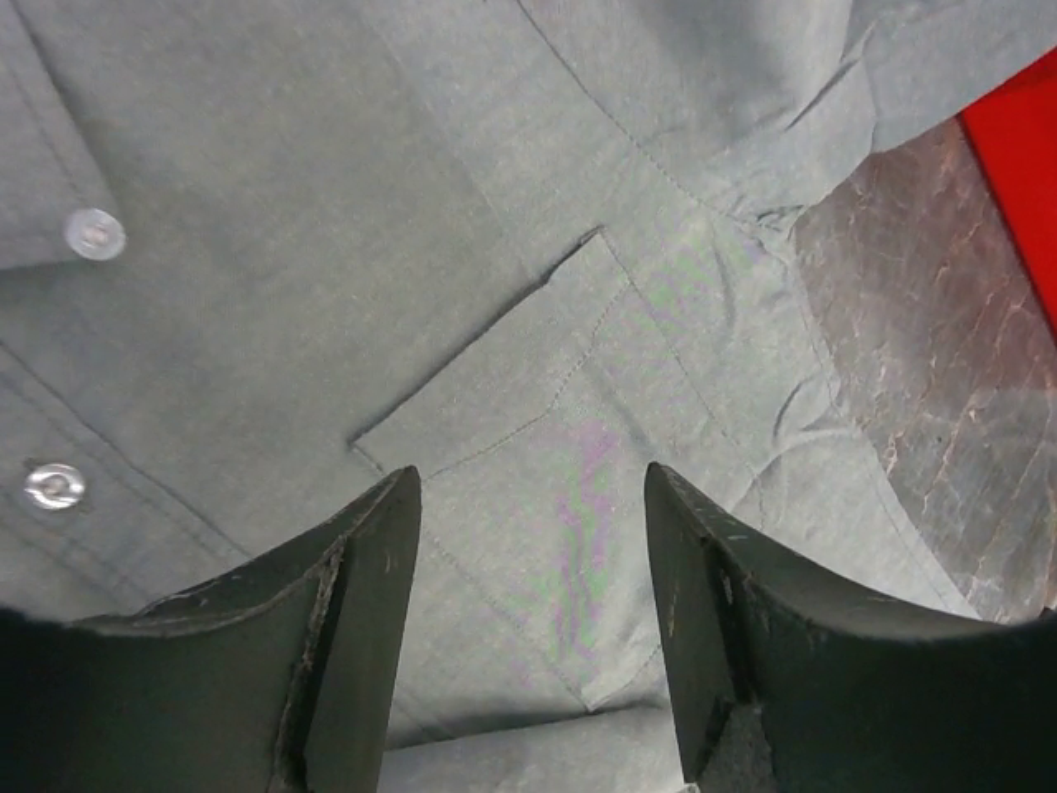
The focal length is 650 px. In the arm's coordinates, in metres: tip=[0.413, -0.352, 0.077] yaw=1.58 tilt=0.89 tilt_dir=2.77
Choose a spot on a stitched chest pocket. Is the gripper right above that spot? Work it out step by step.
Stitched chest pocket: pixel (545, 415)
Going straight down, the gripper lands at: (448, 444)
Gap right in the picture ≈ 0.035 m
Gap up in the picture ≈ 0.008 m
Picture right, in the arm's axes = (cos(yaw), sin(yaw)) = (cos(1.58), sin(1.58)) = (-0.009, 1.000)
Picture up, in the arm's axes = (-sin(yaw), cos(yaw)) = (-1.000, -0.009)
Move = gap right × picture right + gap up × picture up = 0.035 × (-0.009, 1.000) + 0.008 × (-1.000, -0.009) = (-0.008, 0.035) m
Target = tip + move = (0.413, -0.352) + (-0.008, 0.035) = (0.405, -0.317) m
Distance to move = √((-0.008)² + 0.035²) = 0.036 m
Lined up (within 0.02 m)? 0.036 ≥ 0.02, so no
